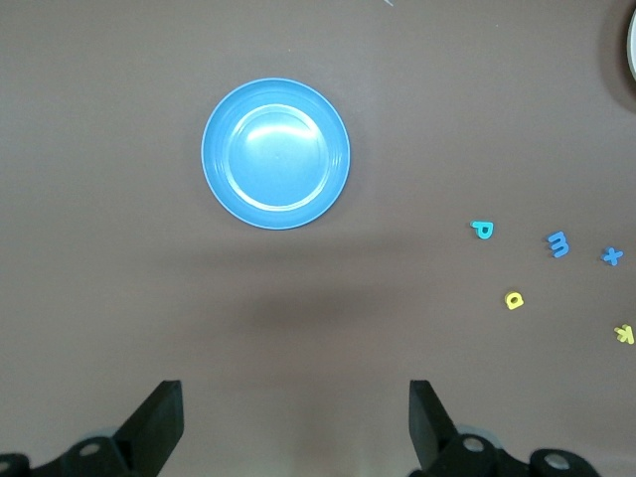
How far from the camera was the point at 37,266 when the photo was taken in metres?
0.551

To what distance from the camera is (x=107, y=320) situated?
1.876 ft

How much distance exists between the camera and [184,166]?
0.533 meters

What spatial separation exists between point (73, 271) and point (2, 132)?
0.675 ft

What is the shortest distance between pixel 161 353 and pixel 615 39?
788 millimetres

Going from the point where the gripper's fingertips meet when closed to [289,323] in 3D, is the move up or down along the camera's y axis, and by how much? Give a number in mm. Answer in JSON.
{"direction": "down", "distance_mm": 60}

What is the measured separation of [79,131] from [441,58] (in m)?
0.501

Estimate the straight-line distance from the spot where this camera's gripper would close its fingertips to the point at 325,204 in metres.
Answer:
0.388

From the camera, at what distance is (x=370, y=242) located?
1.856 ft

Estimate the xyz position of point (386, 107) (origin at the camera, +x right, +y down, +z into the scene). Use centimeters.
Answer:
(8.9, -18.6, 52.9)

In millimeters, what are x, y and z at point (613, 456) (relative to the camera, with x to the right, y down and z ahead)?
(502, 367, 659)

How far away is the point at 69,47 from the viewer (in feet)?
1.629

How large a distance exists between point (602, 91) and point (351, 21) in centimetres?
36.6

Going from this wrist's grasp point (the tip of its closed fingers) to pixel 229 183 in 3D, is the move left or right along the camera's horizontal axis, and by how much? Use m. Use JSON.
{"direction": "left", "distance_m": 0.116}

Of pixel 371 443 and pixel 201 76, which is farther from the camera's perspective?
pixel 371 443

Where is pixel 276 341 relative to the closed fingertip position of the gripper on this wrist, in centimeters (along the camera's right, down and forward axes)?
(-5.8, 8.9, 42.5)

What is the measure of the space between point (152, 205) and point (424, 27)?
444 mm

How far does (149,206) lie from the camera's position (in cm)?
54.1

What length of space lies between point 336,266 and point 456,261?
0.595 ft

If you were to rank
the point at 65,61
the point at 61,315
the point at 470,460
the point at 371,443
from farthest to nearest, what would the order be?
the point at 371,443 > the point at 61,315 > the point at 65,61 > the point at 470,460

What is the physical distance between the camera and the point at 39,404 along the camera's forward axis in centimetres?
59.4

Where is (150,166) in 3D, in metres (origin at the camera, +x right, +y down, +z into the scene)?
(-0.236, -0.106, 0.530)

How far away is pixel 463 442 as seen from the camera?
4.14 inches

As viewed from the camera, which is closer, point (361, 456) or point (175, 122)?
point (175, 122)

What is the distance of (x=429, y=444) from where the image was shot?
0.123 m

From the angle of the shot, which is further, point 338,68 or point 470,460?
point 338,68

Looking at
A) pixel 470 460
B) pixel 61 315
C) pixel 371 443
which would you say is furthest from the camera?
pixel 371 443
